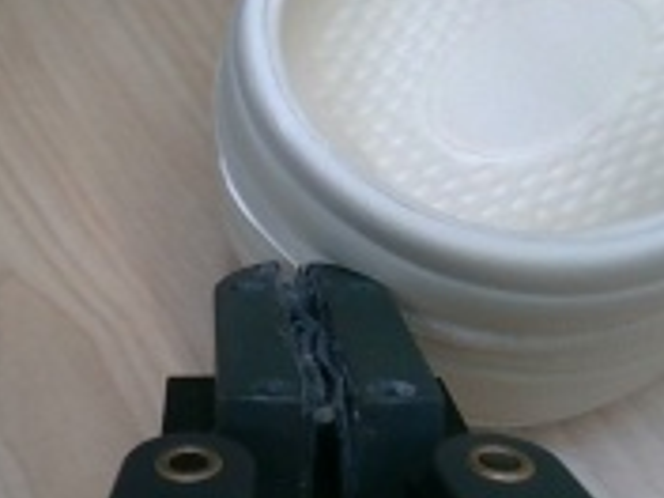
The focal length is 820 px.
distance from camera to point (635, 458)? Answer in a sentence.
In camera coordinates, point (635, 458) has a depth of 0.144 m.
Please report how much more distance separates the camera from point (481, 103) than from point (326, 333). Answer in a sentence.
Measured from the camera, point (481, 103) sits behind point (326, 333) by 0.052 m.
Find which of point (590, 247) and point (84, 273) lies farther from the camera. Answer in a sentence.
Of point (590, 247) and point (84, 273), the one sitting further away is point (84, 273).
What's the as-the-crow-flies distance from point (590, 247) to point (326, 333)? Answer in a sentence.
The distance separating point (590, 247) and point (326, 333) is roughly 0.032 m.
Depth check: which is nearer the camera, point (54, 382) or point (522, 390)? Answer in a sentence.
When point (54, 382) and point (522, 390) are compared by distance to the camera, the closer is point (522, 390).
distance point (635, 458) and point (522, 390)
Answer in a sentence.
The direct distance between point (635, 458) and point (522, 390) works out to 0.037 m.
